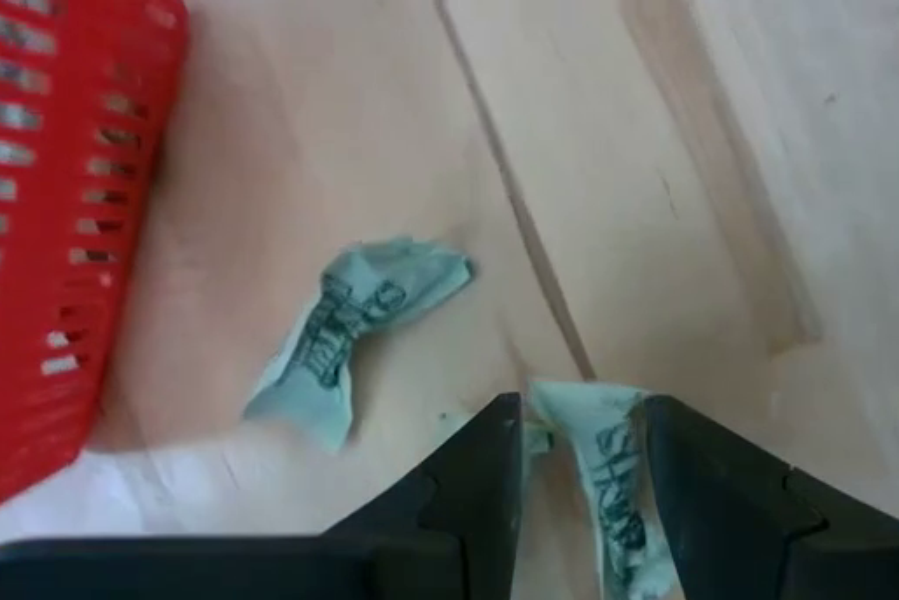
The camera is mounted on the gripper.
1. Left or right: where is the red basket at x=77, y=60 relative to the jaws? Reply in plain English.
The side of the gripper that the red basket at x=77, y=60 is on is the left.
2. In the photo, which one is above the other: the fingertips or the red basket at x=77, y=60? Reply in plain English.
The red basket at x=77, y=60 appears above the fingertips in the photo.
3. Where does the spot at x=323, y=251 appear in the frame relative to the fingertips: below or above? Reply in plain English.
In the frame, the spot at x=323, y=251 is above the fingertips.
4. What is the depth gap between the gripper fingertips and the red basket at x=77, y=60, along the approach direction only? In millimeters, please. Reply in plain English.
The along-axis distance from the fingertips to the red basket at x=77, y=60 works out to 24 mm.
